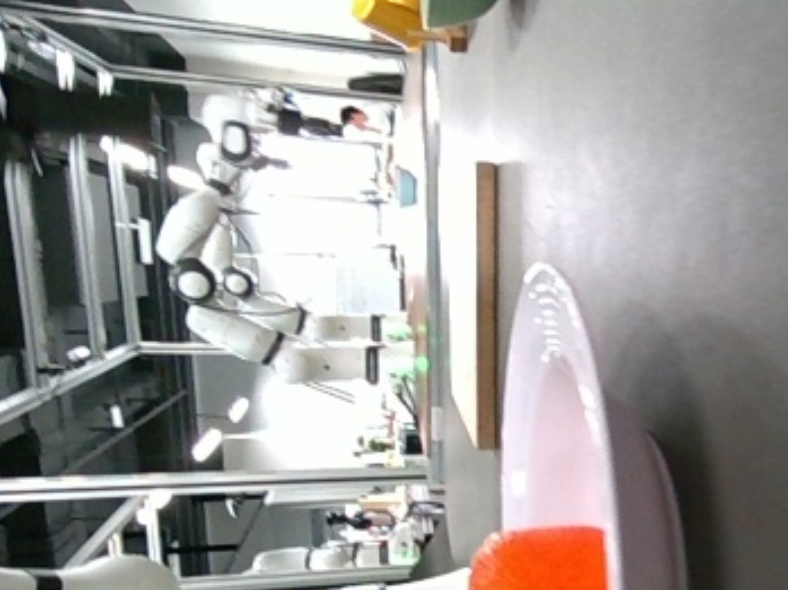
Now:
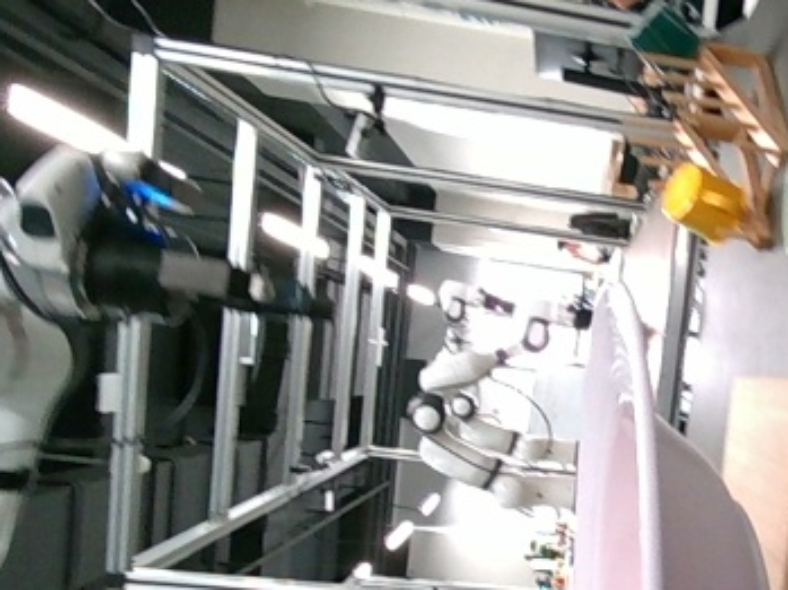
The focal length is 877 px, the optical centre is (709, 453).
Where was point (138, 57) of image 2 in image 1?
out of view
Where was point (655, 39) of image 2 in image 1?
out of view
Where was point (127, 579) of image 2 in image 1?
out of view
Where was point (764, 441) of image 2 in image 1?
[464, 238]
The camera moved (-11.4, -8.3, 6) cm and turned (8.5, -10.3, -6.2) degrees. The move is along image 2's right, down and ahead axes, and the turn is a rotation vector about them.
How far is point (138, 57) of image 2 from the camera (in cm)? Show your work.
In image 1: out of view, so can't triangulate
Depth by eye ≈ 185.6 cm
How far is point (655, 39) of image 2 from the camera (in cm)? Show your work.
In image 1: out of view, so can't triangulate
Depth by eye ≈ 109.5 cm
